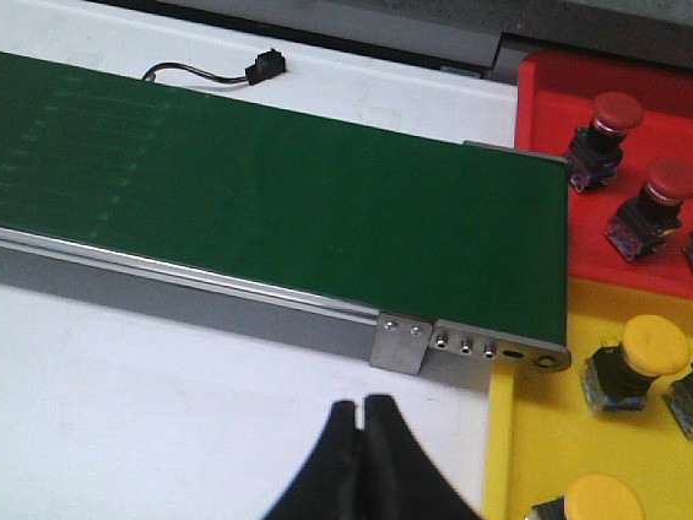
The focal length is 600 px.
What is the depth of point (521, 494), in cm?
36.5
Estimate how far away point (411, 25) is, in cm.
56.3
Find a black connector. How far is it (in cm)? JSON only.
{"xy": [270, 64], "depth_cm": 55.6}
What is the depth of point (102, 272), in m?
0.43
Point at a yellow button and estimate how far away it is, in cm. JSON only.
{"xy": [602, 509], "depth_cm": 28.9}
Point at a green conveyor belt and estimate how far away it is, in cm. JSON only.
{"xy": [382, 220], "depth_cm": 38.9}
